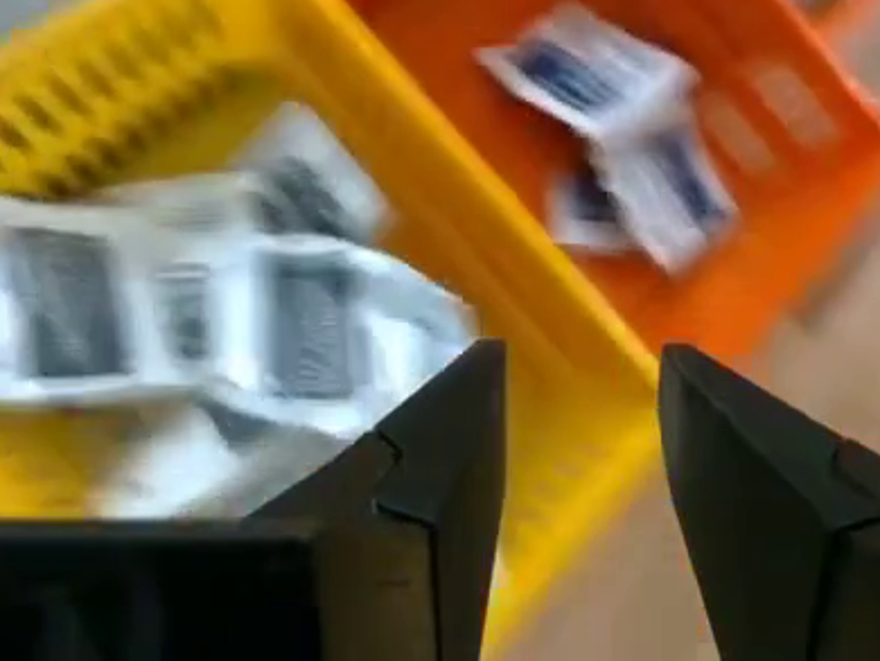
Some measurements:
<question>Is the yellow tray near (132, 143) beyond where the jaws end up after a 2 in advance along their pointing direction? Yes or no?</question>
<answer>Yes</answer>
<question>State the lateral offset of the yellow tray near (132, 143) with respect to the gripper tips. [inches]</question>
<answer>4.3 left</answer>
